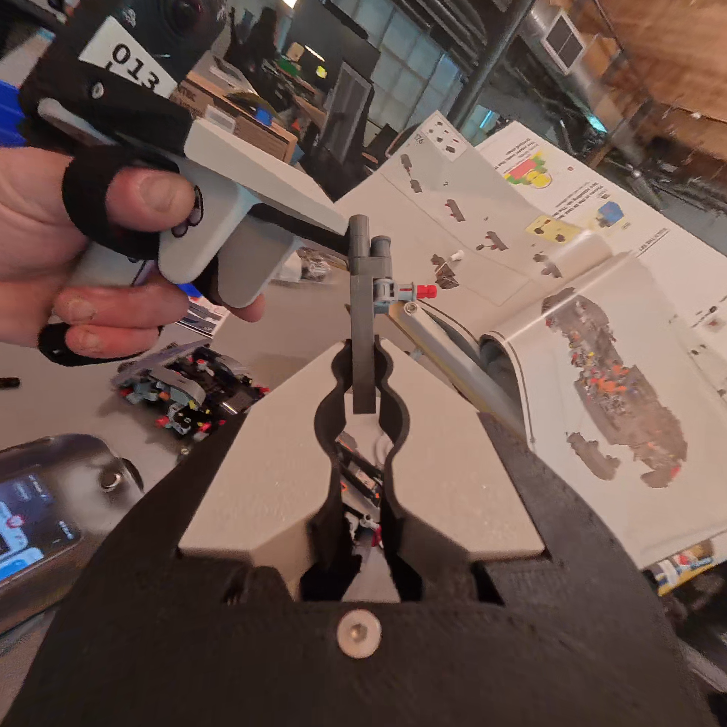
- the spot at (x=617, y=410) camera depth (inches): 12.6
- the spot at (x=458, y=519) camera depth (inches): 2.7
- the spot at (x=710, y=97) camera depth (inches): 167.8
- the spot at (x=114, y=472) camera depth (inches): 10.5
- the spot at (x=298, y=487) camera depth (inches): 2.9
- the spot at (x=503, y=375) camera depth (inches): 13.1
